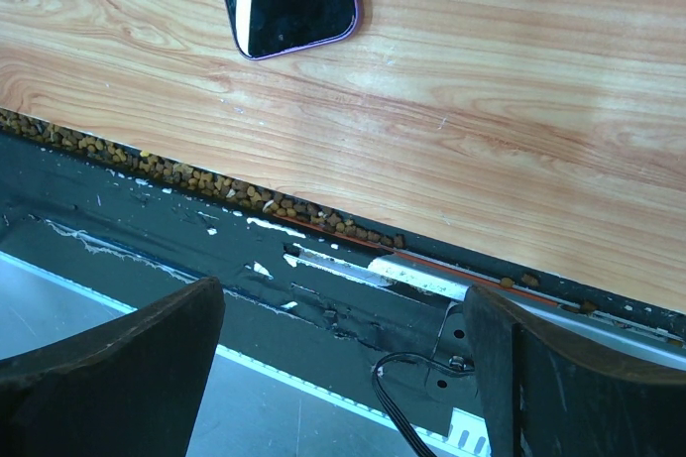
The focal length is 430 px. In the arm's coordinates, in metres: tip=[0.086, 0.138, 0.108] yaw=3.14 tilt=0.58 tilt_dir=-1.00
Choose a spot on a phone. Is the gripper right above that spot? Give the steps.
Phone: at (280, 27)
Going straight down, the gripper lands at: (409, 203)
Offset right in the picture ≈ -0.066 m
Offset up in the picture ≈ 0.089 m
Picture right, in the arm's axes = (cos(yaw), sin(yaw)) = (cos(3.14), sin(3.14)) = (-1.000, 0.002)
Picture up, in the arm's axes = (-sin(yaw), cos(yaw)) = (-0.002, -1.000)
Move = offset right * picture right + offset up * picture up = -0.066 * (-1.000, 0.002) + 0.089 * (-0.002, -1.000) = (0.066, -0.089) m
New position = tip + move = (0.086, 0.138) + (0.066, -0.089) = (0.152, 0.049) m
Length of the move = sqrt(0.066^2 + (-0.089)^2) = 0.111 m
Lined up (within 0.02 m)? 0.111 >= 0.02, so no
